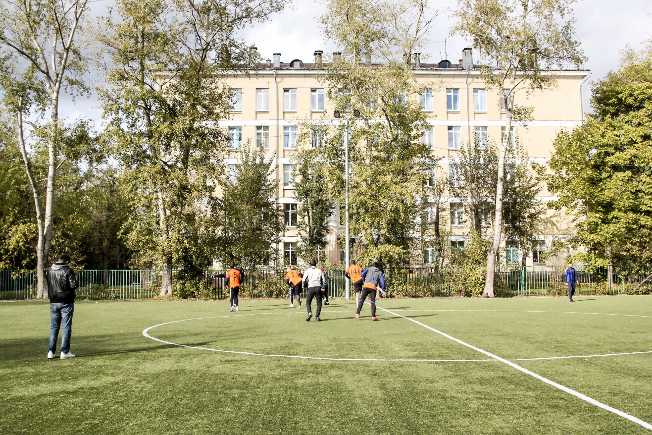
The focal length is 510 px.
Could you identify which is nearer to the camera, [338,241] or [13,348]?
[13,348]

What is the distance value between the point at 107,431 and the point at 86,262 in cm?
4381

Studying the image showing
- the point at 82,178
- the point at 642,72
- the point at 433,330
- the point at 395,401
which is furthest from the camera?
the point at 82,178

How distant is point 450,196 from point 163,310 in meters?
28.7

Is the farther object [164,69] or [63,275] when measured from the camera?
[164,69]

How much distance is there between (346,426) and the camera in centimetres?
576

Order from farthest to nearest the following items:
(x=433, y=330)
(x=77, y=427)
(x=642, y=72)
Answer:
1. (x=642, y=72)
2. (x=433, y=330)
3. (x=77, y=427)

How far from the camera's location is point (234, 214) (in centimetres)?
3117

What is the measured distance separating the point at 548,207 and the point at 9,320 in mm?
33823

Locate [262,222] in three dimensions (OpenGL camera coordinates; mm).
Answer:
(-4458, -322, -35628)

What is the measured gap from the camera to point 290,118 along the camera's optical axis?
48065 millimetres

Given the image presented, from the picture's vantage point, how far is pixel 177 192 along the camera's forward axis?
96.8ft

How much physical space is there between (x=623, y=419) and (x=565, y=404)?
0.75 m

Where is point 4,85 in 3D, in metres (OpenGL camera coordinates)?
(-18.98, 7.78, -29.34)

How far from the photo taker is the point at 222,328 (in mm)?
14939

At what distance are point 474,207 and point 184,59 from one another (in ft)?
84.2

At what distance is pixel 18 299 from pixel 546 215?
42.3 metres

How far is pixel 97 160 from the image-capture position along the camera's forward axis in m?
31.3

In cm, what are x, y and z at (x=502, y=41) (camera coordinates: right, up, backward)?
(1101, 1099, -3181)

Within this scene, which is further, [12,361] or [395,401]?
[12,361]

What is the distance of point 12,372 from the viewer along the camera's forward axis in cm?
836

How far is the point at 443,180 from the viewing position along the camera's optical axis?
4316 centimetres

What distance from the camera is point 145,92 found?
1124 inches
